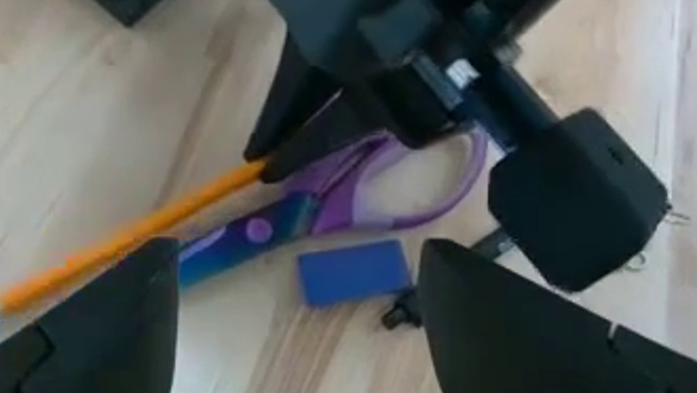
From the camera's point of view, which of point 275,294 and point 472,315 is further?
point 275,294

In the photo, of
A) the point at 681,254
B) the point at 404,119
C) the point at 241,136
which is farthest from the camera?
the point at 681,254

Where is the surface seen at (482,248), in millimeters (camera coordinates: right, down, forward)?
(55, 21, 307)

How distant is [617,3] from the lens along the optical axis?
1.378 ft

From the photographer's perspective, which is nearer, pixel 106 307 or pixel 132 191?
pixel 106 307

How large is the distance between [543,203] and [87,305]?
0.138 m

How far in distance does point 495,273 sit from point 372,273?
0.183 m

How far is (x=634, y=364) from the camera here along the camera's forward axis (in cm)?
7.2

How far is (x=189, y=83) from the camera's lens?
0.274 meters

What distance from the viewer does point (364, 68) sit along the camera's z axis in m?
0.157

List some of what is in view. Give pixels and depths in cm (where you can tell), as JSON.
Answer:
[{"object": "small blue rectangular eraser", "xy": [351, 273], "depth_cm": 27.3}, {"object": "long orange pencil", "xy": [112, 244]}, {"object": "purple-handled scissors", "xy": [372, 180], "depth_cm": 29.7}]

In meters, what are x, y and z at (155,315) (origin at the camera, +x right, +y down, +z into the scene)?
(-0.024, 0.015, 0.084)

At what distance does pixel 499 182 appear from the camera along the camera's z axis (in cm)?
19.3

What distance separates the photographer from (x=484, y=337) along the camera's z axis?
88mm

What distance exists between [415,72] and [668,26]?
29.1 cm

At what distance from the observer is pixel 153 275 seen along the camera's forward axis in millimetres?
87

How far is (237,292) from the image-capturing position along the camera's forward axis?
25.4 centimetres

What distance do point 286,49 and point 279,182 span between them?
53mm
